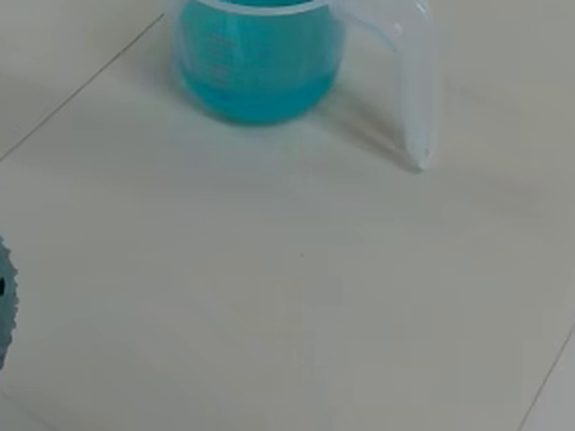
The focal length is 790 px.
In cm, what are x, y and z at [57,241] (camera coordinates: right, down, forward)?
(-9.8, 1.2, 35.5)

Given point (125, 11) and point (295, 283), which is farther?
point (125, 11)

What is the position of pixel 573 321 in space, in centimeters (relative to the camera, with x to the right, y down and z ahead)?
(12.5, 4.6, 32.9)

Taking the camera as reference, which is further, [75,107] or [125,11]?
[125,11]

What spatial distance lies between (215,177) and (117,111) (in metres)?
0.06

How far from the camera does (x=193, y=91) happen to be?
395mm

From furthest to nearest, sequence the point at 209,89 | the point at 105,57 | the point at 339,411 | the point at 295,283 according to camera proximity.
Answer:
the point at 105,57 > the point at 209,89 > the point at 295,283 > the point at 339,411

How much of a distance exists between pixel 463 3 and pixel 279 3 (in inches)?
4.28

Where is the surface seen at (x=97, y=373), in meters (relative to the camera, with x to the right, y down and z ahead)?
(-0.075, 0.063, 0.324)

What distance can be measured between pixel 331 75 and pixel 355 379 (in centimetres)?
15.0

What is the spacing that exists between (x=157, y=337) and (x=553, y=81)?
0.776 ft

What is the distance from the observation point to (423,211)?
360 millimetres

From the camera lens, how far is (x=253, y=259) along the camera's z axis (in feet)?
1.14

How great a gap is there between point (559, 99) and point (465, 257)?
110mm

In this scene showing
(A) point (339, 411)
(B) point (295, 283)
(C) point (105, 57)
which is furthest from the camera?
(C) point (105, 57)

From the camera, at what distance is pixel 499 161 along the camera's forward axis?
0.37 m

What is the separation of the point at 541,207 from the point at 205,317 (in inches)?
6.37

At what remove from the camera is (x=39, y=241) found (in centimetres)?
35.6

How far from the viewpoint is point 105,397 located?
12.54 inches

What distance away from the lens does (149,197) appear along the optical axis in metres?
0.37

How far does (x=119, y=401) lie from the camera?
1.041ft

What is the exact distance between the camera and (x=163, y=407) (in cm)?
31.5

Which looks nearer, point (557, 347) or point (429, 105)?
point (557, 347)
